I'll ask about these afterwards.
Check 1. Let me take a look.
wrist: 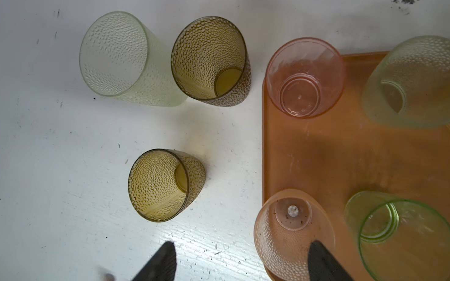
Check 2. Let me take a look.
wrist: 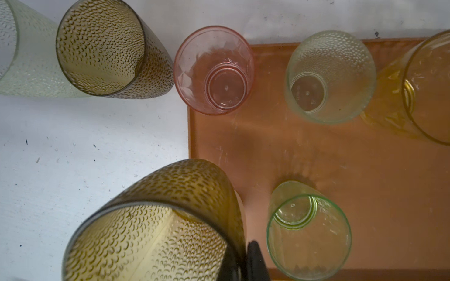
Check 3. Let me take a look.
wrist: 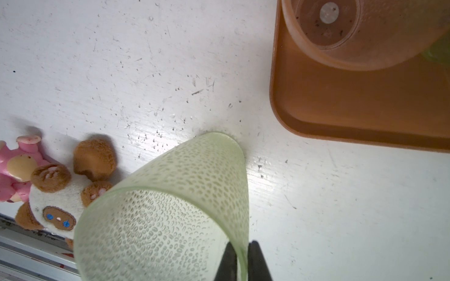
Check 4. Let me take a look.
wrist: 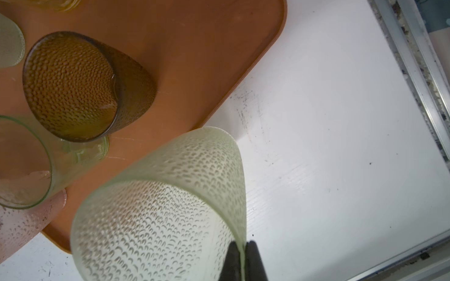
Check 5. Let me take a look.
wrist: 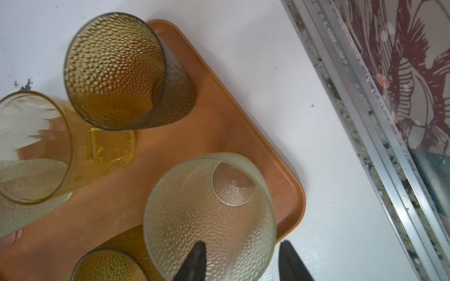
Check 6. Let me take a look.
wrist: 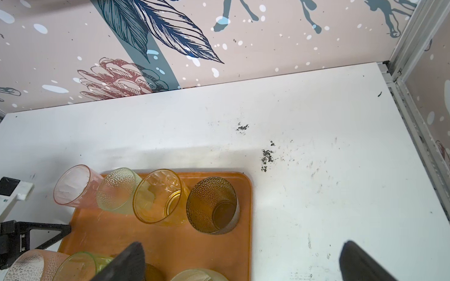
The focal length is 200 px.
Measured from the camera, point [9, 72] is 60.3cm away.
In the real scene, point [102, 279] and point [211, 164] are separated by 37.5cm, point to point.
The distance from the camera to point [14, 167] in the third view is 21.3cm.
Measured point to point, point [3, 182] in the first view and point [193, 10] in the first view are 44.2cm apart.
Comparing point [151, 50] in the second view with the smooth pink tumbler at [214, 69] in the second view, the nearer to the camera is point [151, 50] in the second view.
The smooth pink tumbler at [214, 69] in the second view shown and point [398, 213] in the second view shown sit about 27.8cm from each other.
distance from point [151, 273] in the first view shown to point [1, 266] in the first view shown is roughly 51.3cm
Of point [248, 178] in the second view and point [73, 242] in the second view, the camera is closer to point [73, 242] in the second view.
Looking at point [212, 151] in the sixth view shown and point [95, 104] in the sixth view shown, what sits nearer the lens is point [212, 151] in the sixth view shown.
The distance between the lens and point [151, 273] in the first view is 7.7cm.
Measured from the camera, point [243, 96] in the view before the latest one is 23.0cm away.
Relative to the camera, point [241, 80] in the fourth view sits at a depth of 21.6cm.
